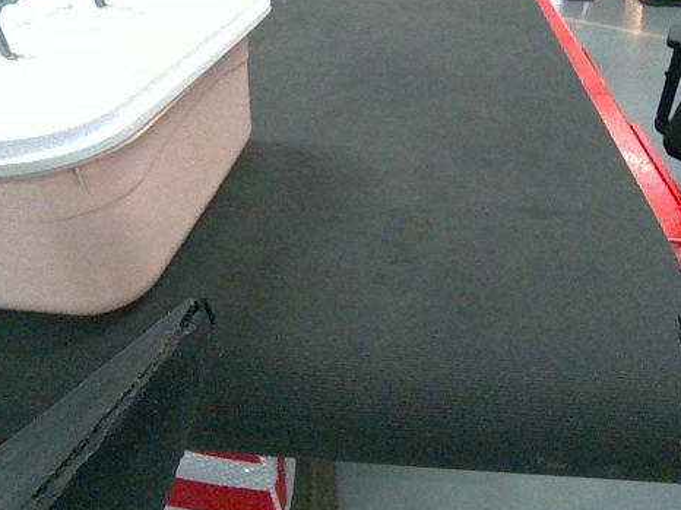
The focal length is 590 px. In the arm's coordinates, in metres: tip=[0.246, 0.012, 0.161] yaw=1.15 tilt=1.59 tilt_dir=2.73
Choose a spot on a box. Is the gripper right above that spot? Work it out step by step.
Box: pixel (75, 184)
Where the gripper would land: below the picture
Offset right in the picture ≈ -0.185 m
Offset up in the picture ≈ 0.199 m
Picture right, in the arm's axes = (cos(yaw), sin(yaw)) = (cos(1.15), sin(1.15)) = (0.408, 0.913)
Picture up, in the arm's axes = (-sin(yaw), cos(yaw)) = (-0.913, 0.408)
Move = offset right × picture right + offset up × picture up = -0.185 × (0.408, 0.913) + 0.199 × (-0.913, 0.408) = (-0.257, -0.088) m
New position = tip + move = (0.246, 0.012) + (-0.257, -0.088) = (-0.011, -0.076) m
Distance to move = √((-0.257)² + (-0.088)²) = 0.272 m
Lined up (within 0.02 m)? 0.272 ≥ 0.02, so no
